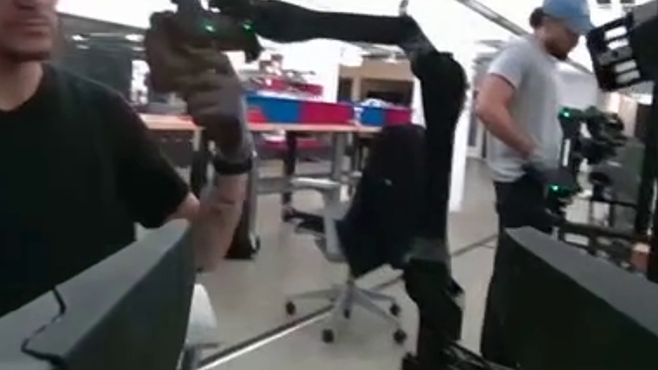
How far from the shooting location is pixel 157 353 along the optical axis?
86 mm

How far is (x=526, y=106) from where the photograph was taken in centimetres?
204.0

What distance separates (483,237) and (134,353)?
527.2cm

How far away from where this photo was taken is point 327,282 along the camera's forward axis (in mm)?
3684

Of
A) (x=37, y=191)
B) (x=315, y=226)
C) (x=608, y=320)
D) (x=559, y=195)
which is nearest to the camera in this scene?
(x=608, y=320)

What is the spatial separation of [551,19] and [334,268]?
239.0cm

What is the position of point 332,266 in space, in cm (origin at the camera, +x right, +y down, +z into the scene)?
(1.7, 56.8, 403.6)

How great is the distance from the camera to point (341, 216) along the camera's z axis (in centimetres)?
271.4

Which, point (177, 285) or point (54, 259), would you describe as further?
point (54, 259)

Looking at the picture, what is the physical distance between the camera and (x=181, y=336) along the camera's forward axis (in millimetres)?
99

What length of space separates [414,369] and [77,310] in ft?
2.425

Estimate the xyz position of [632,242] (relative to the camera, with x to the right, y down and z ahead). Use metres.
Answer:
(0.941, 0.175, 1.819)

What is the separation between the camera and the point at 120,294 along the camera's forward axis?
0.073 metres

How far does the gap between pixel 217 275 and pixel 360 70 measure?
270.1 cm

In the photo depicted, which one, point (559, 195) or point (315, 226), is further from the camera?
point (315, 226)

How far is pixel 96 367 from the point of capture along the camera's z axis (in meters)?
0.066

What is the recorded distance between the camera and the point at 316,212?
2908 mm

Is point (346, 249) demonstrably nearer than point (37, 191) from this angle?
No

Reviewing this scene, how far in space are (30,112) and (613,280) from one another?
0.794 m

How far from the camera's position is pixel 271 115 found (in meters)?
3.750

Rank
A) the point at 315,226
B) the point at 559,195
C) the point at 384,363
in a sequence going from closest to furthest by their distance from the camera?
the point at 559,195
the point at 384,363
the point at 315,226

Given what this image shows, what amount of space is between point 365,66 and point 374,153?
3.028 metres

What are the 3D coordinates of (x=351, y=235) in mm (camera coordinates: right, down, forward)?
(101, 232, 2684)
